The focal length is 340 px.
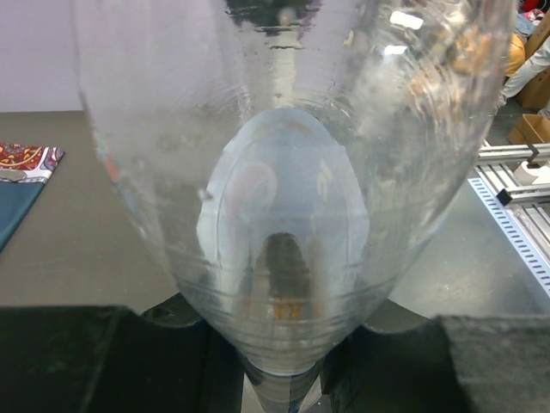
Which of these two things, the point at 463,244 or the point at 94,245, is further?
the point at 463,244

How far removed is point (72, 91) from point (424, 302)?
825 mm

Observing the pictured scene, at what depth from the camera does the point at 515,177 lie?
0.74m

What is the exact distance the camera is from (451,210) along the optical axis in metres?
0.66

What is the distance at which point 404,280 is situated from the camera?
0.55 meters

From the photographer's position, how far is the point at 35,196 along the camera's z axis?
1.906 ft

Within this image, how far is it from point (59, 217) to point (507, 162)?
923 mm

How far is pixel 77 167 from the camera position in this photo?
0.64 m

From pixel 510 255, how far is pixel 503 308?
0.12 m

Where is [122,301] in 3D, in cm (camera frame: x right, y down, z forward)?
(-23.0, 13.8, 48.9)

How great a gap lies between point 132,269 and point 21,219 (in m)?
0.21

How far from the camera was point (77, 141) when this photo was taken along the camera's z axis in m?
0.68

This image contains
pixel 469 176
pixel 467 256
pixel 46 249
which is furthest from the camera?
pixel 469 176

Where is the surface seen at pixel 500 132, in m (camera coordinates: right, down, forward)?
(1.195, -0.400, 1.795)

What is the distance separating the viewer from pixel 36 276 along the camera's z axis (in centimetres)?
49.7

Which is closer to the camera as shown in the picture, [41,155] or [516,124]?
[41,155]

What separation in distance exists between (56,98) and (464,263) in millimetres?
903

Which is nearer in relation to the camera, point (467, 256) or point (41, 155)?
point (467, 256)

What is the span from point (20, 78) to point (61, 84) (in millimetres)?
75

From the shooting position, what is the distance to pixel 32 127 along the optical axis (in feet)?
2.27

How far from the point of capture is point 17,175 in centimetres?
60.5

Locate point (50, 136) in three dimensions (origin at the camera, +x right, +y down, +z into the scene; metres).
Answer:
(-0.471, -0.145, 0.682)

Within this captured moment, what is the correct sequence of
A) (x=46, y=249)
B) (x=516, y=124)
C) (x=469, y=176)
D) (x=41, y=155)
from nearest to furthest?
(x=46, y=249) < (x=41, y=155) < (x=469, y=176) < (x=516, y=124)
